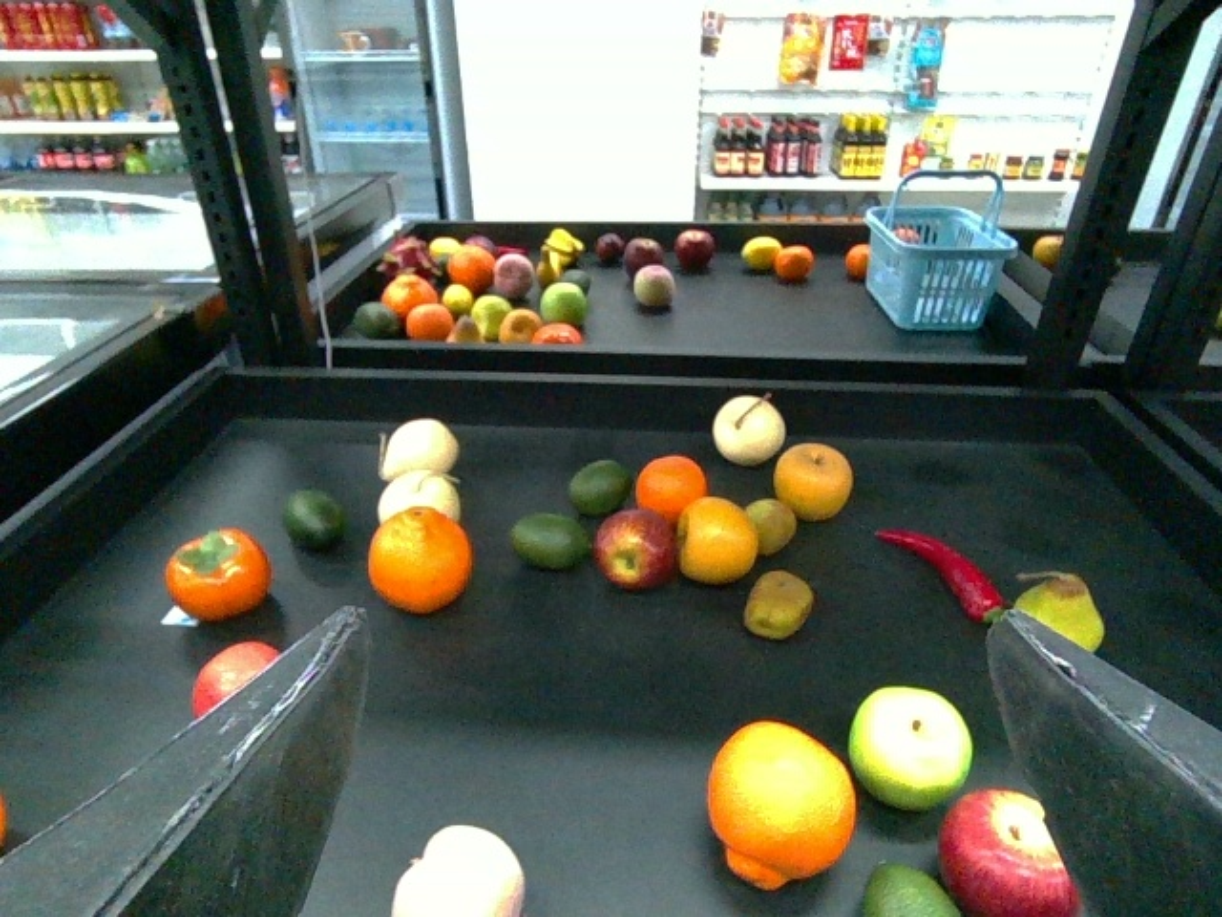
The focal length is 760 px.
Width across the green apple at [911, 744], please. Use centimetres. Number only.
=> 8.5
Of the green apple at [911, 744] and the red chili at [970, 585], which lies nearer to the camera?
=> green apple
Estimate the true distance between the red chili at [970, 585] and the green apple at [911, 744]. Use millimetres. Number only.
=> 245
